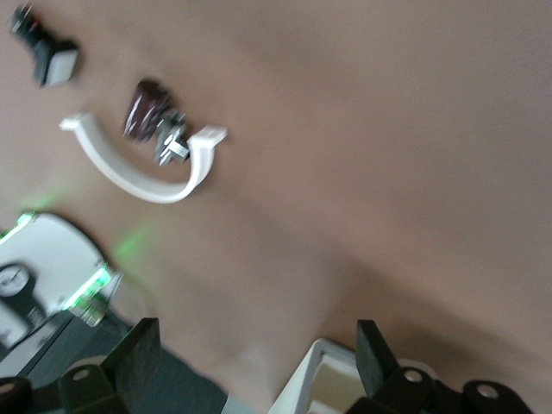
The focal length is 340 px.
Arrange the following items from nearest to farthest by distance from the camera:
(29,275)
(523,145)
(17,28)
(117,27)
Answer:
(523,145), (117,27), (17,28), (29,275)

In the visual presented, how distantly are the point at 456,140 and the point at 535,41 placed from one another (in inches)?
2.83

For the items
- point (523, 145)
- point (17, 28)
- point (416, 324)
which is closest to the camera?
point (523, 145)

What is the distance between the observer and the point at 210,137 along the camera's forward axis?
0.310 m

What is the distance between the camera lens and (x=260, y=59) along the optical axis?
0.866 ft

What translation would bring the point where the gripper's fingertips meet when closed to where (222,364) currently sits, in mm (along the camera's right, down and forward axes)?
(-105, 255, 523)

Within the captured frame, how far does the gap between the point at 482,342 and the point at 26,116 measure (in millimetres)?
612

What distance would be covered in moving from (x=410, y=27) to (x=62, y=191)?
0.508m

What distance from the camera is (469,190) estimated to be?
267 millimetres

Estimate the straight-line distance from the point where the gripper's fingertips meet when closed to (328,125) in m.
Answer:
0.182

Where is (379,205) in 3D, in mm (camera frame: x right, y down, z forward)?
(93, -5, 307)

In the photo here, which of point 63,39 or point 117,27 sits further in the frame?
point 63,39

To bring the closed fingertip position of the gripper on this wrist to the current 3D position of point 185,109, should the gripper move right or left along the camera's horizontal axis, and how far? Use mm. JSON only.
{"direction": "left", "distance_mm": 79}

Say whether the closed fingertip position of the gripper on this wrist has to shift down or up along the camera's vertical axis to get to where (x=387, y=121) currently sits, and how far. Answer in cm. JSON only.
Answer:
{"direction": "up", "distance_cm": 13.1}

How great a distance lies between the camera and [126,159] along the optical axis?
401mm

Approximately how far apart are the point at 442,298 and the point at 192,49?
34.3 centimetres

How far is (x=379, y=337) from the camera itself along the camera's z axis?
5.20 inches

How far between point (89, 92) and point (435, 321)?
457 millimetres

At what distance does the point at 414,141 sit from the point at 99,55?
11.81 inches

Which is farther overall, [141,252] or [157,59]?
[141,252]

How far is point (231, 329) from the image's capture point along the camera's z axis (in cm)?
57.8

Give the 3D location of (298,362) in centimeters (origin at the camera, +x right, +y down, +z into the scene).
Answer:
(3.4, 25.5, 56.0)

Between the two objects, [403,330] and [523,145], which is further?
[403,330]

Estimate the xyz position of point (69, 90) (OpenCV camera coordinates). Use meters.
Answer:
(-0.230, -0.132, 0.364)

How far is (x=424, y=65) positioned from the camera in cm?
22.5

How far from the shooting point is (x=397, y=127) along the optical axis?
257 mm

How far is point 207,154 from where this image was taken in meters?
0.330
